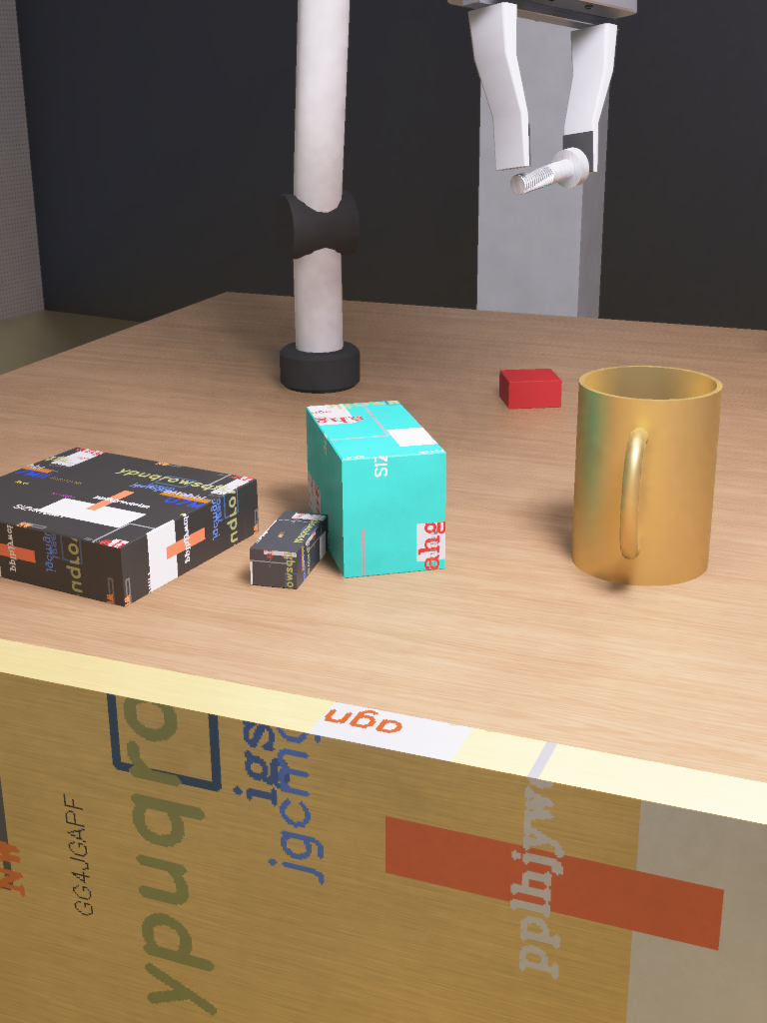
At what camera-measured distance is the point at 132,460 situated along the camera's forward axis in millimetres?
903

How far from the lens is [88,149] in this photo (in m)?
4.422

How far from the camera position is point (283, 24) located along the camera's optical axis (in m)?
3.921

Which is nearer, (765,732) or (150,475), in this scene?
(765,732)

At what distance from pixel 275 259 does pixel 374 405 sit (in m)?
3.389

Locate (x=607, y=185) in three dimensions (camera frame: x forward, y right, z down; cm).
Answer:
(357.9, 60.0, -87.2)

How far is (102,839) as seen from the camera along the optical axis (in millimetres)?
427

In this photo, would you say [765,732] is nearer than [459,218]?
Yes

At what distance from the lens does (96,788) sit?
42.1 cm

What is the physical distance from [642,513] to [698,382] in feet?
0.315

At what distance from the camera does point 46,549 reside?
0.781 meters

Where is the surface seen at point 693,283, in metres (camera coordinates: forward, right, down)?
(3.542, 0.821, -0.604)

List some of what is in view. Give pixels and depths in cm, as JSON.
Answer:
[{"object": "bolt", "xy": [561, 171], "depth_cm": 79.4}]

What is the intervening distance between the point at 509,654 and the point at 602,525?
4.89 inches

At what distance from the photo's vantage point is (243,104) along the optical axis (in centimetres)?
407.1

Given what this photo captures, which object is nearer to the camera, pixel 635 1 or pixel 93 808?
pixel 93 808

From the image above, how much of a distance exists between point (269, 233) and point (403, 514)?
11.475ft

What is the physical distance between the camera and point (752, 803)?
1.136 feet
